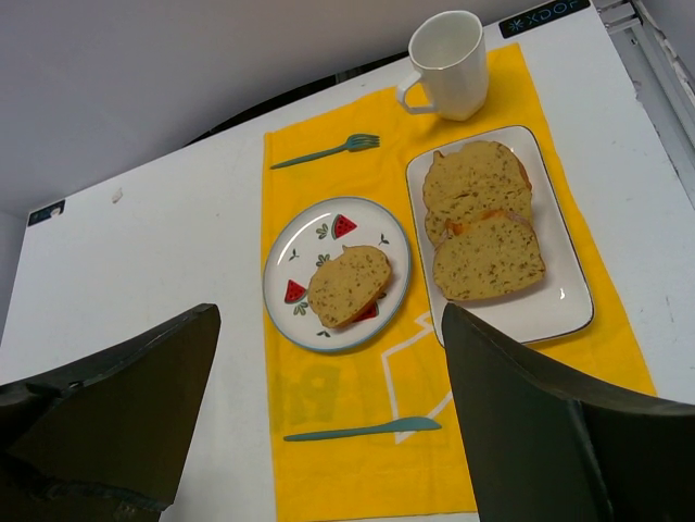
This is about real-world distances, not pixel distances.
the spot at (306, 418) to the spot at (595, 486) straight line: 47.7 centimeters
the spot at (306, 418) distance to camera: 51.0 centimeters
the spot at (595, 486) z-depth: 6.4 centimeters
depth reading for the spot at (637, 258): 42.9 centimeters
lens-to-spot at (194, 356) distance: 12.6 centimeters
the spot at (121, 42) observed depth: 60.6 centimeters
